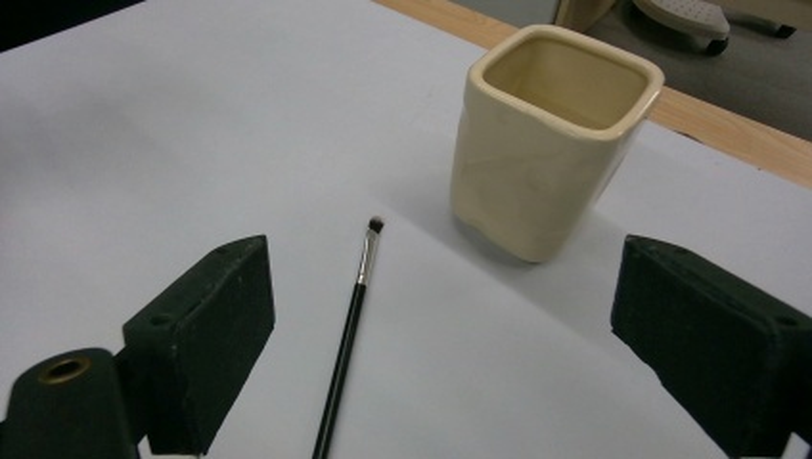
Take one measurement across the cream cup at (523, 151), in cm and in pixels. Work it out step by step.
Physical size ≈ 12.2 cm
Edge pixels: (479, 229), (589, 39)
Size in the image = √((589 − 479)² + (229 − 39)²) = 220 px
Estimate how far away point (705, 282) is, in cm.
7.4
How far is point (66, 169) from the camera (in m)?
0.31
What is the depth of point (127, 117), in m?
0.35
